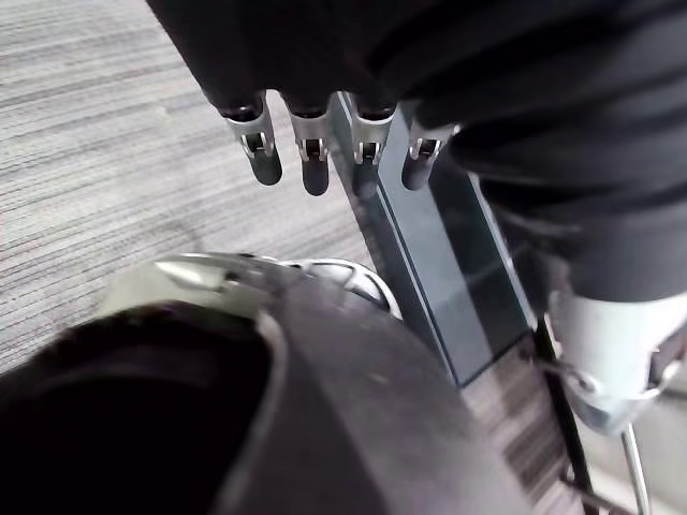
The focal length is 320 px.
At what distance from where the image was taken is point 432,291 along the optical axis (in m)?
0.61

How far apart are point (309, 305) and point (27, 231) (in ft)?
1.90

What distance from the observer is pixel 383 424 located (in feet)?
0.27

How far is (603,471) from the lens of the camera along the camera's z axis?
35.74 inches

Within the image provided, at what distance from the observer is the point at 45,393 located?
0.09m

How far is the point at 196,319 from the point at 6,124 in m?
0.61

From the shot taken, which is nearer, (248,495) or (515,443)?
(248,495)

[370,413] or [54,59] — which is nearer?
[370,413]

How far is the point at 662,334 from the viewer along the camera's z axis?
77 mm

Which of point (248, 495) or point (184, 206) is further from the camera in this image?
point (184, 206)

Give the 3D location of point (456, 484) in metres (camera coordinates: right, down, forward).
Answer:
(0.025, 0.052, 0.079)

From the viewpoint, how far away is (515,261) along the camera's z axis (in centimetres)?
70.6

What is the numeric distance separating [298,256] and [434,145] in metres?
0.54

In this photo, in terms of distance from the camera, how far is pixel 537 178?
0.06 meters

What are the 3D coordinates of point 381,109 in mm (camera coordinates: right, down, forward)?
(9, -54, 114)

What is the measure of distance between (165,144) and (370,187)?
21.15 inches

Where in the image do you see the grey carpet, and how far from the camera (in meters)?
(106, 129), 0.521 meters

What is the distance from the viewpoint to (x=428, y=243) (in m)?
0.61
